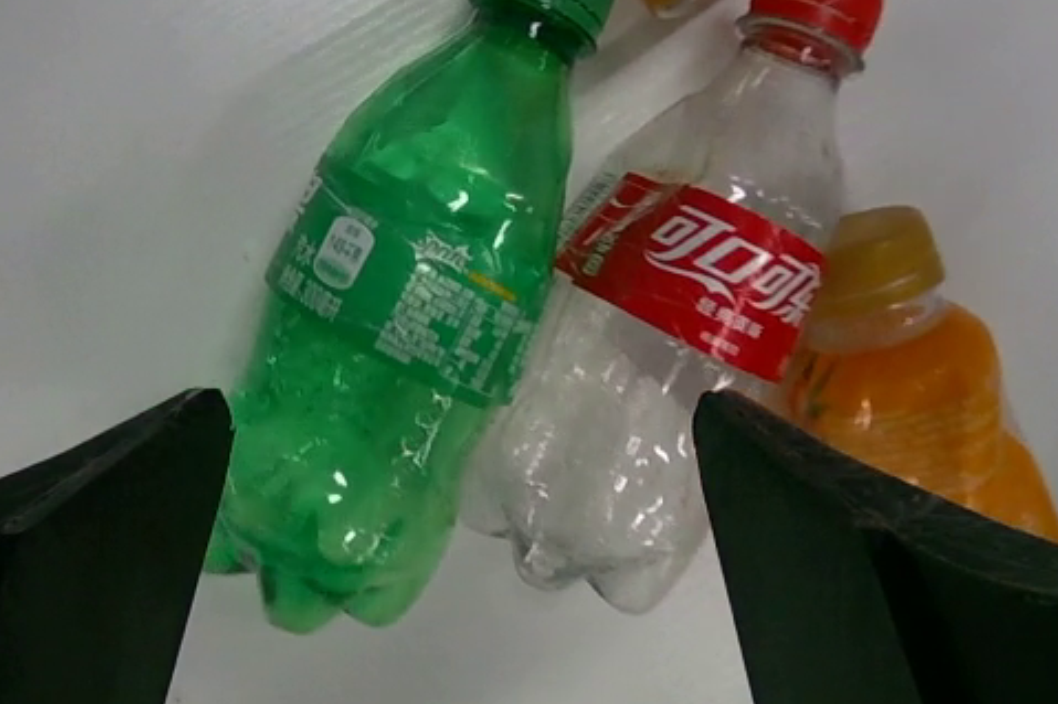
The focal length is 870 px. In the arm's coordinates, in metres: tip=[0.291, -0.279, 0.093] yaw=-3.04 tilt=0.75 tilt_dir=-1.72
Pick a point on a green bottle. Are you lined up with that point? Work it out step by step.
Green bottle: pixel (409, 345)
Where the gripper would land if it went straight down: (437, 376)
Gap right in the picture ≈ -0.005 m
Gap up in the picture ≈ 0.007 m
Picture right, in the arm's axes = (cos(yaw), sin(yaw)) = (cos(-3.04), sin(-3.04)) = (-0.995, -0.101)
Picture up, in the arm's axes = (-sin(yaw), cos(yaw)) = (0.101, -0.995)
Move = gap right × picture right + gap up × picture up = -0.005 × (-0.995, -0.101) + 0.007 × (0.101, -0.995) = (0.006, -0.006) m
Target = tip + move = (0.291, -0.279) + (0.006, -0.006) = (0.297, -0.285) m
Length of the move = √(0.006² + (-0.006)²) = 0.008 m
Lined up (within 0.02 m)? 0.008 < 0.02, so yes
